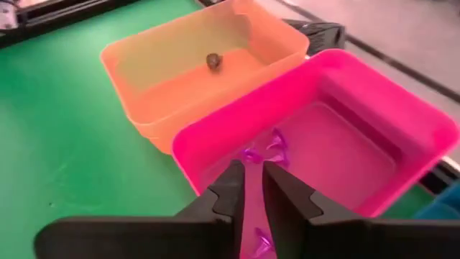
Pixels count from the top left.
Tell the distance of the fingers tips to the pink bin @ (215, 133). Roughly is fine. 10 cm.
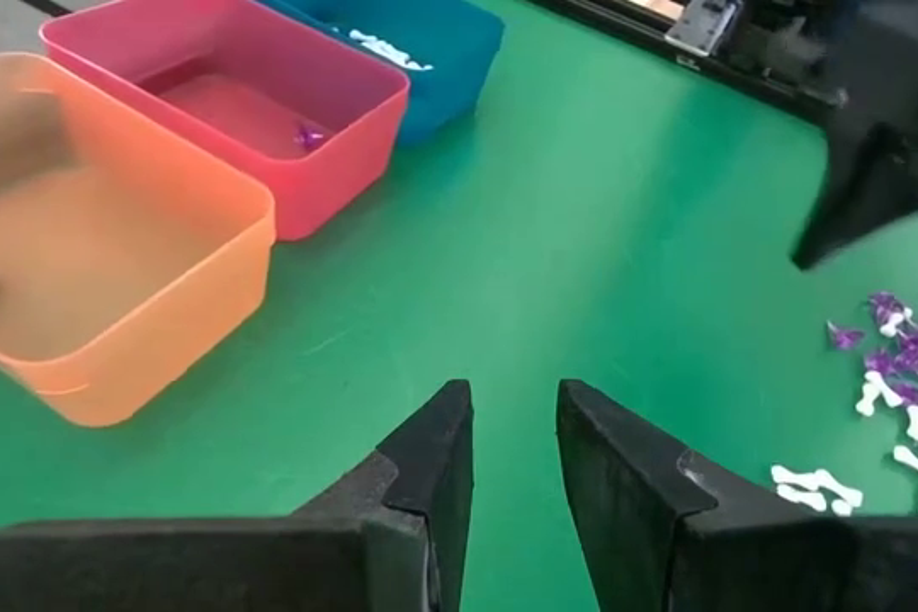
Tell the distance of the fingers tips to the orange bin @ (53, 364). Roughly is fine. 18 cm.
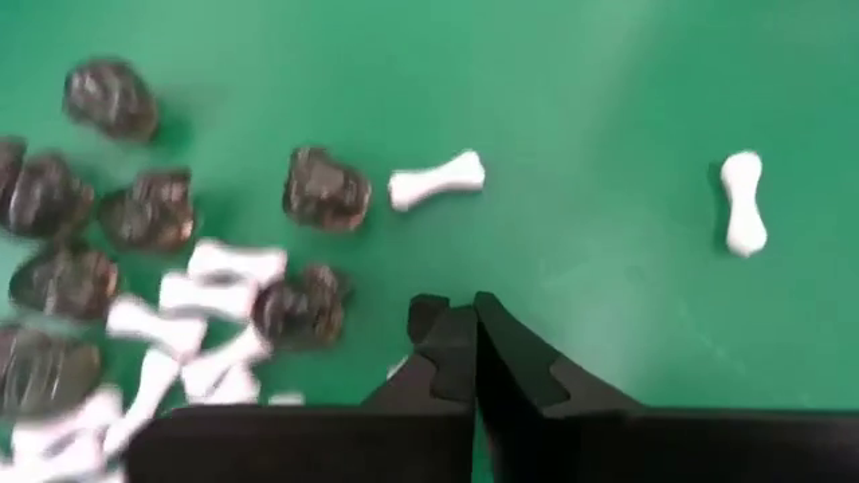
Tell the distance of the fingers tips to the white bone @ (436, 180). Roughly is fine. 4 cm.
